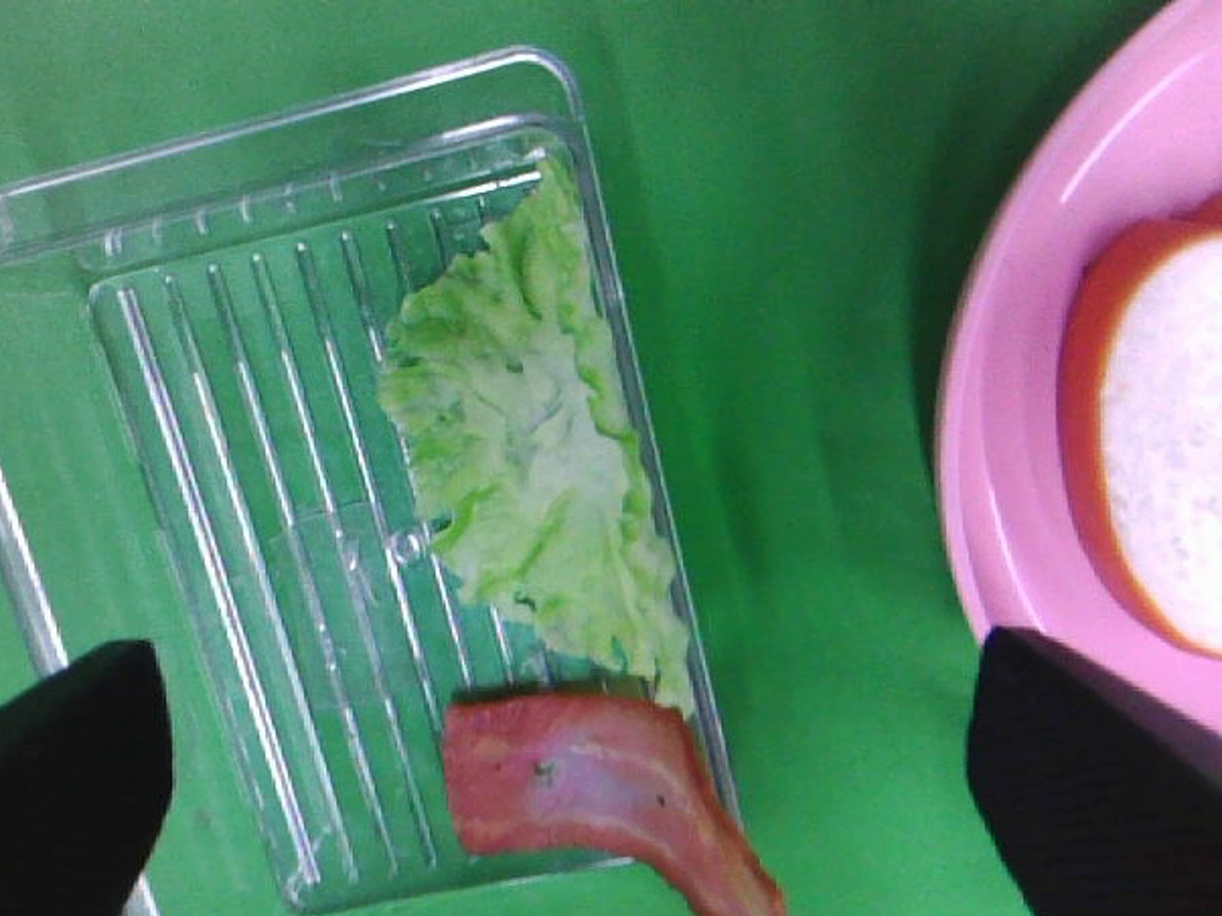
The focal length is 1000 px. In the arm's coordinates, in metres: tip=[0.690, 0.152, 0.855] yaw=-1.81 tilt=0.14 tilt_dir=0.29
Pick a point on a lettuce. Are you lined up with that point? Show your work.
Lettuce: pixel (523, 456)
Going straight down, the gripper lands at: (595, 456)
Offset right in the picture ≈ -0.017 m
Offset up in the picture ≈ -0.001 m
Picture right, in the arm's axes = (cos(yaw), sin(yaw)) = (cos(-1.81), sin(-1.81)) = (-0.237, -0.972)
Picture up, in the arm's axes = (-sin(yaw), cos(yaw)) = (0.972, -0.237)
Move = offset right × picture right + offset up × picture up = -0.017 × (-0.237, -0.972) + (-0.001) × (0.972, -0.237) = (0.003, 0.017) m
New position = tip + move = (0.690, 0.152) + (0.003, 0.017) = (0.693, 0.169) m
Length of the move = √(0.003² + 0.017²) = 0.017 m
Lined up (within 0.02 m)? 0.017 < 0.02, so yes
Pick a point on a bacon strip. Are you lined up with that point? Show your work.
Bacon strip: pixel (594, 779)
Going straight down, the gripper lands at: (595, 456)
Offset right in the picture ≈ 0.002 m
Offset up in the picture ≈ -0.081 m
Picture right, in the arm's axes = (cos(yaw), sin(yaw)) = (cos(-1.81), sin(-1.81)) = (-0.237, -0.972)
Picture up, in the arm's axes = (-sin(yaw), cos(yaw)) = (0.972, -0.237)
Move = offset right × picture right + offset up × picture up = 0.002 × (-0.237, -0.972) + (-0.081) × (0.972, -0.237) = (-0.079, 0.017) m
New position = tip + move = (0.690, 0.152) + (-0.079, 0.017) = (0.611, 0.169) m
Length of the move = √((-0.079)² + 0.017²) = 0.081 m
Lined up (within 0.02 m)? 0.081 ≥ 0.02, so no
